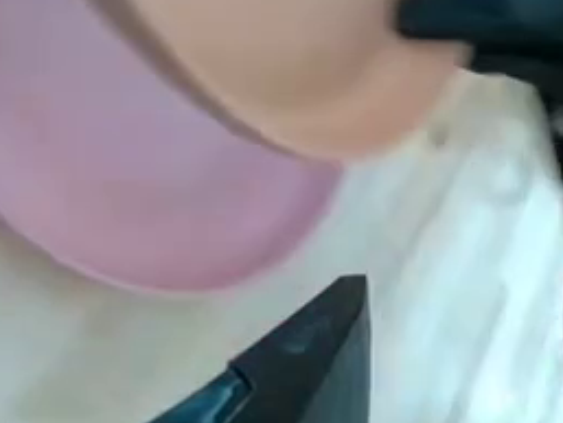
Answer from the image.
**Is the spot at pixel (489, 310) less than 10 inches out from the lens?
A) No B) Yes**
A

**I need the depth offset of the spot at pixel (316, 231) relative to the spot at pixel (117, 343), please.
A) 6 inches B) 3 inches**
B

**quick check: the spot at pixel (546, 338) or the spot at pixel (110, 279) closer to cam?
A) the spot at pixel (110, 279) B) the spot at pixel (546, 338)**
A

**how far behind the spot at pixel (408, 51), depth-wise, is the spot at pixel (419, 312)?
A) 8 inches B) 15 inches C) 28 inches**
A

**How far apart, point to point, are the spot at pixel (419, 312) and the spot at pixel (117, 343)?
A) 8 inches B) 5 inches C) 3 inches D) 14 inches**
A

